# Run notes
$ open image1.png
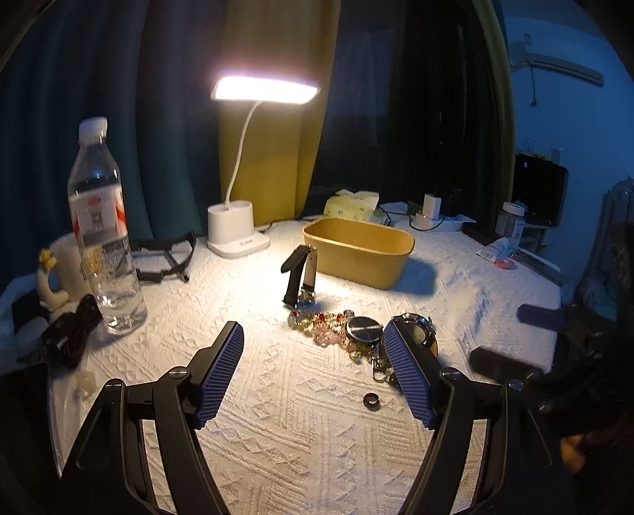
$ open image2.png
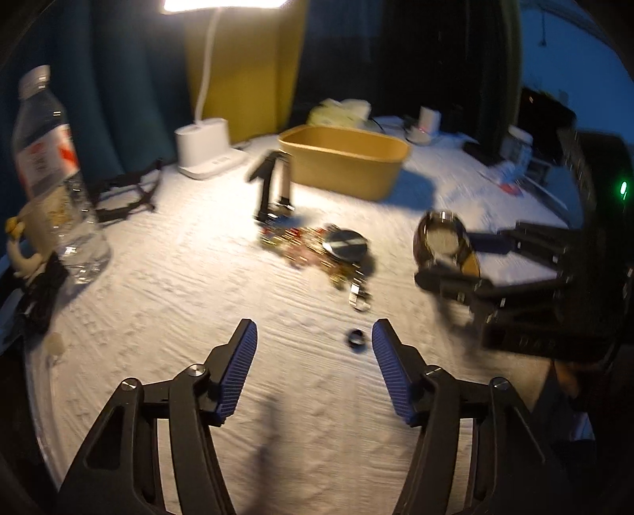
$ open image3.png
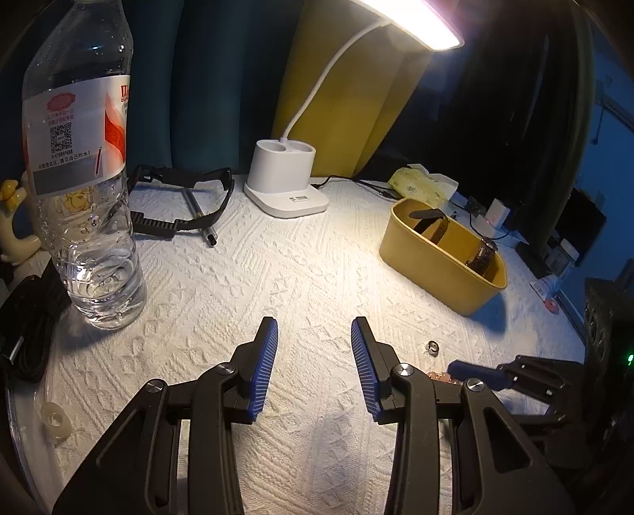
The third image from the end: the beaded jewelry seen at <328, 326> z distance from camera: 0.24 meters.
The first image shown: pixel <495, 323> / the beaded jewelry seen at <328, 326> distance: 0.23 meters.
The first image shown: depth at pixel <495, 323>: 0.25 meters.
